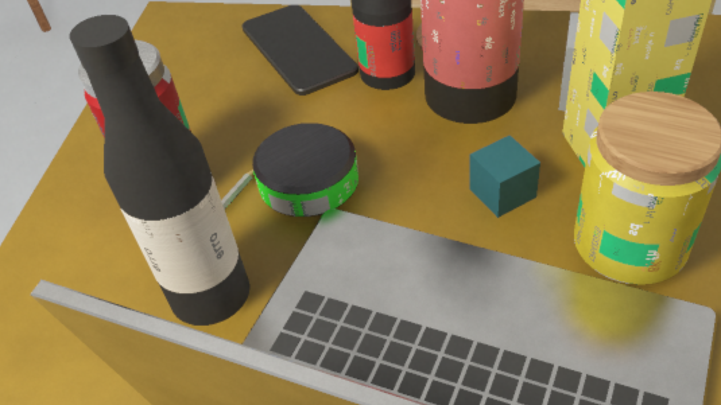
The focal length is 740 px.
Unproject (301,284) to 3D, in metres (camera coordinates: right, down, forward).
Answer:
(-0.044, 0.061, 0.556)

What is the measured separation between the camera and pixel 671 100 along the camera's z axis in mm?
497

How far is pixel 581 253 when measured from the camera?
552 millimetres

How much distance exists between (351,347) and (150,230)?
6.01 inches

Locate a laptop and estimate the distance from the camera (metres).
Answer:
(471, 362), 0.495 metres

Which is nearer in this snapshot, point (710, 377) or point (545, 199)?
point (710, 377)

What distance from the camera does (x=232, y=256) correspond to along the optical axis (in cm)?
53.1

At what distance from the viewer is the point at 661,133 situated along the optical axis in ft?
1.56

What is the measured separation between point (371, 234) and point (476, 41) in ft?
0.61

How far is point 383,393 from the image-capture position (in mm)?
280

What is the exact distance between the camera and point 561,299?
522mm

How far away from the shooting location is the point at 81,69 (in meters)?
0.56

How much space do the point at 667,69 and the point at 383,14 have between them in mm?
251

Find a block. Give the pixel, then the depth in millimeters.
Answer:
(504, 175), 574 millimeters

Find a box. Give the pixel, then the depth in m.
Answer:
(639, 12), 0.503 m

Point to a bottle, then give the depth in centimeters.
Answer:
(383, 24), 67.2 centimeters

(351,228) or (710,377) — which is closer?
(710,377)

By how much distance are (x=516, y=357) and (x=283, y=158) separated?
9.96 inches

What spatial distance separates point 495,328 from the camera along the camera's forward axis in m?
0.51

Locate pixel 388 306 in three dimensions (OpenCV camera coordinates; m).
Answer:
(0.020, 0.075, 0.534)
